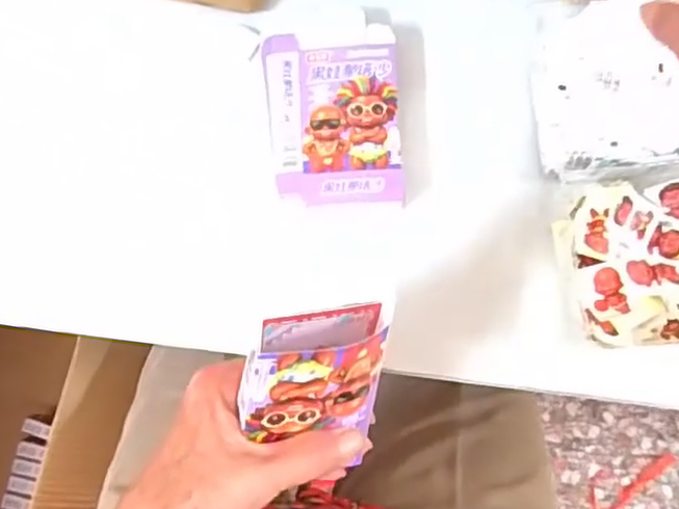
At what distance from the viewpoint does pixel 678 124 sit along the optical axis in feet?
1.52

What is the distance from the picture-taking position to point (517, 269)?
1.499 ft

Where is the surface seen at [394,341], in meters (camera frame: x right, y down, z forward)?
(0.037, 0.059, 0.472)

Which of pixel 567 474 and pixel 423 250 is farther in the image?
pixel 567 474

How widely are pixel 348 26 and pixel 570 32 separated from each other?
0.478 ft

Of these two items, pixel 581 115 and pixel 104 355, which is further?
pixel 104 355

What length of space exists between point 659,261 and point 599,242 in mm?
38

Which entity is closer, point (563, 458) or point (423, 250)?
point (423, 250)

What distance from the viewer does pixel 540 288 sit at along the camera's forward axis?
450 millimetres

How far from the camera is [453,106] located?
1.606 feet

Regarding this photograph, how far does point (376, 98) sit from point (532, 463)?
1.021 feet

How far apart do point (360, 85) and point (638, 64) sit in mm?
181

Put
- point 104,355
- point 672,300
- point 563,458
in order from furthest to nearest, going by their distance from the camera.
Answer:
point 563,458 > point 104,355 > point 672,300

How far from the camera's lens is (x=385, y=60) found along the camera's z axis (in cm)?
46.5

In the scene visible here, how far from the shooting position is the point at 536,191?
0.46 meters

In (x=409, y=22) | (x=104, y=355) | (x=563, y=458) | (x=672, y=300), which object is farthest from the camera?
(x=563, y=458)

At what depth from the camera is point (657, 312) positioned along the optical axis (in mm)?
430

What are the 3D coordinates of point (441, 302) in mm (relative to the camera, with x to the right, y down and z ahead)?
(69, 33, 470)

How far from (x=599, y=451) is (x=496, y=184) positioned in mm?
789

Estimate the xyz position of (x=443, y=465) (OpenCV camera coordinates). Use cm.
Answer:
(8.3, 16.9, 55.4)

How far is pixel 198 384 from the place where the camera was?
317mm

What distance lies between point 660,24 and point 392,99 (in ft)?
0.53

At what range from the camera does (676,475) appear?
3.609ft
